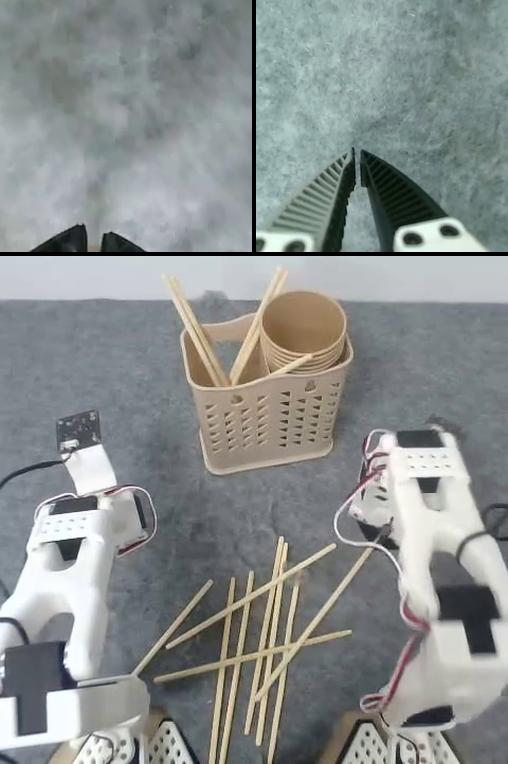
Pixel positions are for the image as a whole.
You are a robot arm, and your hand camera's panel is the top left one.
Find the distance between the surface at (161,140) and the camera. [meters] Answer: Somewhere near 0.138 m.
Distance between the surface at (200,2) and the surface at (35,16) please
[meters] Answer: The distance is about 0.044 m.
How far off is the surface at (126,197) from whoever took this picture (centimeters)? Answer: Maybe 14.6 cm.
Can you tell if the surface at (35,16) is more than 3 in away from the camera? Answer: yes
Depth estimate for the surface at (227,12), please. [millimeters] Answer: It's roughly 123 mm from the lens.
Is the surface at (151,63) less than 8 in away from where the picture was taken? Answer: yes
